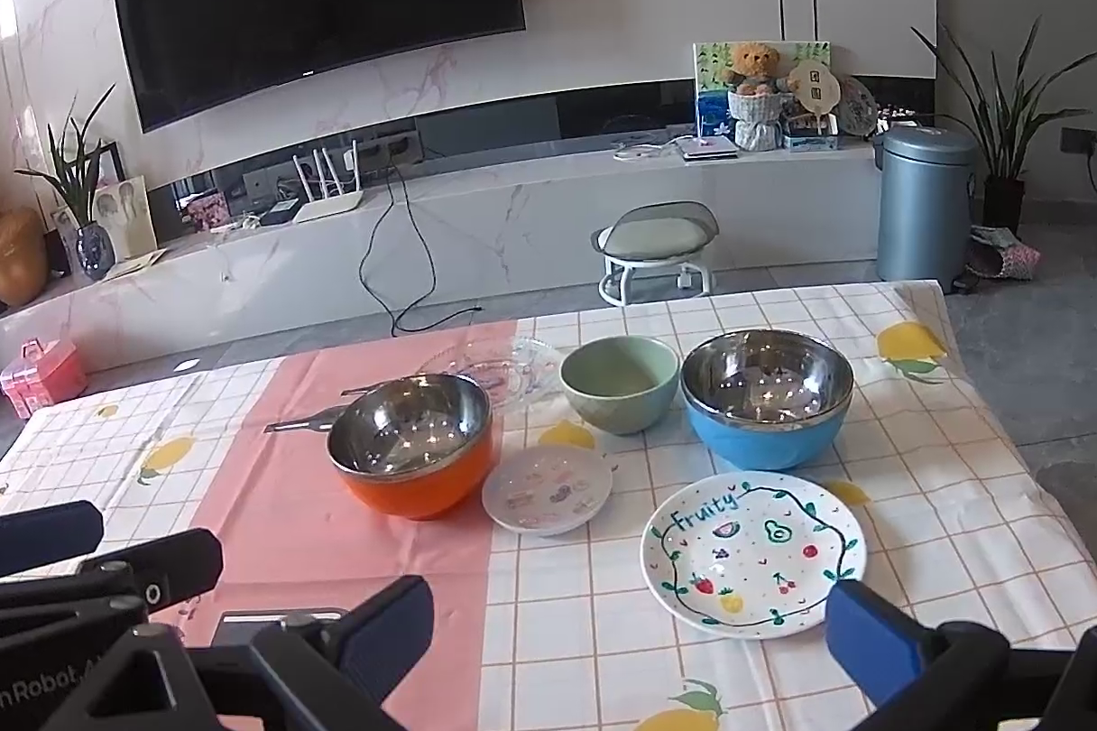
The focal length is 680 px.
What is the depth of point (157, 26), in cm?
129.0
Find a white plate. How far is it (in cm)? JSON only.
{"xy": [744, 555], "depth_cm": 41.9}
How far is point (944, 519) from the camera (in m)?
0.43
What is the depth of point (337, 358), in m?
0.70
